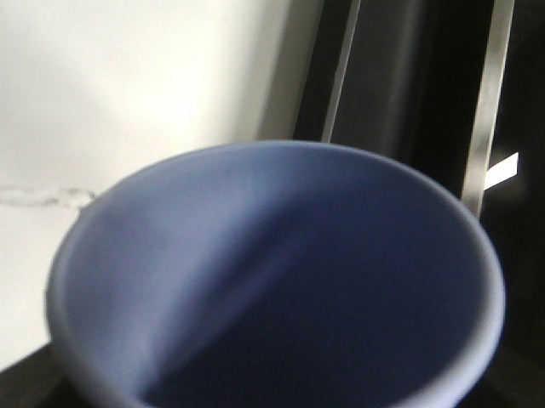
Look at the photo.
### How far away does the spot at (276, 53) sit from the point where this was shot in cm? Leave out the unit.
35.7

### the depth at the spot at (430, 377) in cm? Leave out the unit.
7.0

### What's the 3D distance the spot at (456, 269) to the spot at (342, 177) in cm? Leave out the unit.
4.6

